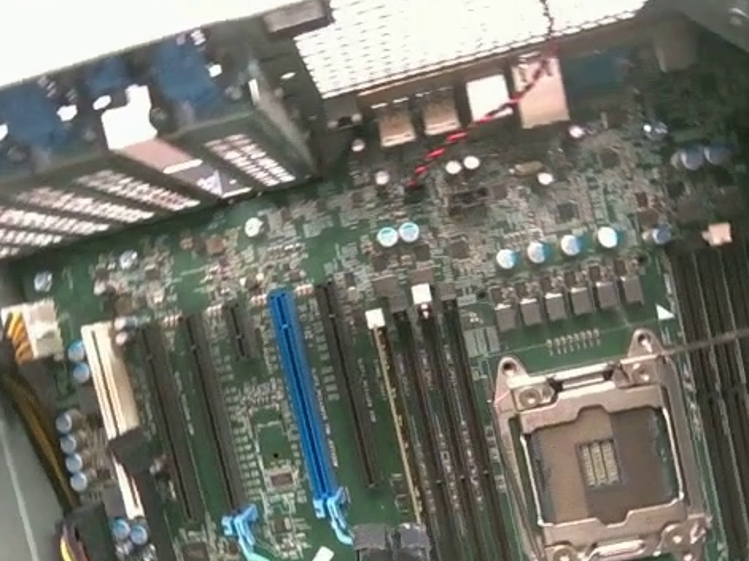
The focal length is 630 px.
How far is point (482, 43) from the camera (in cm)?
20.8
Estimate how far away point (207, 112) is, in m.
0.161
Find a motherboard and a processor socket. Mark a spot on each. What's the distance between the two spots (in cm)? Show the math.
Motherboard: pixel (523, 345), depth: about 26.4 cm
Processor socket: pixel (601, 471), depth: about 26.3 cm
Offset in the image plane: about 6.2 cm
Depth offset = 26.4 - 26.3 = 0.1 cm
Distance = sqrt(offset in the image plane^2 + depth offset^2) = sqrt(6.2^2 + 0.1^2) = 6.2 cm
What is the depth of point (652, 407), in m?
0.257
